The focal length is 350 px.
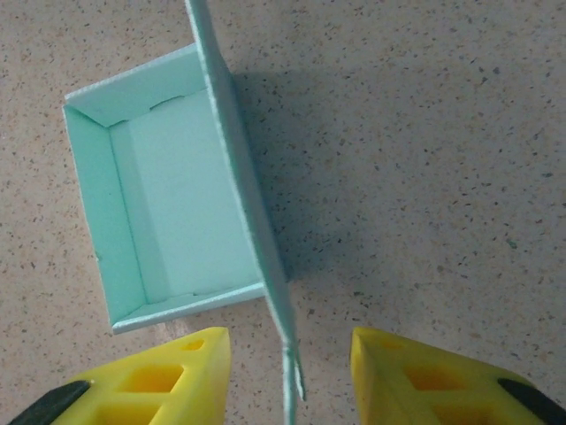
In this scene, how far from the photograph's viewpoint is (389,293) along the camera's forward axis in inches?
8.50

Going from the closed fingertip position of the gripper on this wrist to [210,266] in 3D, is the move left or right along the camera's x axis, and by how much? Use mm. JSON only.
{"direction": "left", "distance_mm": 51}

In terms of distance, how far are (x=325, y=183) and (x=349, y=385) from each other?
0.421 ft

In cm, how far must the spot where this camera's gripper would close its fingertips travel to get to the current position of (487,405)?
4.9

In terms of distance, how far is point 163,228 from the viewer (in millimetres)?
242

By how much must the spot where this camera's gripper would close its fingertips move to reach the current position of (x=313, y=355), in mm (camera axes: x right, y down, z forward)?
(17, 54, 127)

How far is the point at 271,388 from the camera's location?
22.2 cm

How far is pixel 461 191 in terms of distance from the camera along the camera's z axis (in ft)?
0.702

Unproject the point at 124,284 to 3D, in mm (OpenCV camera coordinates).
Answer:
(-104, 44, 223)

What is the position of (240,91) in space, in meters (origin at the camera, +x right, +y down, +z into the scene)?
(-0.031, -0.088, 0.243)

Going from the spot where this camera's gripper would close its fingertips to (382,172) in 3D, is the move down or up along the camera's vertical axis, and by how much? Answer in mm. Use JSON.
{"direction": "up", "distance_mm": 63}

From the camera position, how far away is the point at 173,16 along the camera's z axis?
0.843 ft

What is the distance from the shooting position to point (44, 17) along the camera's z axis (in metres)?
0.275

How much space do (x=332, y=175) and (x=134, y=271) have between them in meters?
0.149

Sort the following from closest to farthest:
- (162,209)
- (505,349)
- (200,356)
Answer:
1. (200,356)
2. (505,349)
3. (162,209)

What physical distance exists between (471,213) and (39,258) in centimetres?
30.5

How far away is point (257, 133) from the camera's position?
0.782ft

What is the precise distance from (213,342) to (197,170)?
0.586 ft

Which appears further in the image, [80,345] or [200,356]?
[80,345]

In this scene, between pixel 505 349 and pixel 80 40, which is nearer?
pixel 505 349

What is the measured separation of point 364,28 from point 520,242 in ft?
0.555

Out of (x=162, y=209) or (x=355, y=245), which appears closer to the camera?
(x=355, y=245)

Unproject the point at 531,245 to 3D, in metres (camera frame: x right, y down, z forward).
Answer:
(0.148, 0.018, 0.205)

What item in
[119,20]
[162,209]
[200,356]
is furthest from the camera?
[119,20]

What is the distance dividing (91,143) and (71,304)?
11.7 cm

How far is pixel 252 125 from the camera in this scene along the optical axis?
240 millimetres

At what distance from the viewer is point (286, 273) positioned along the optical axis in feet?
0.744
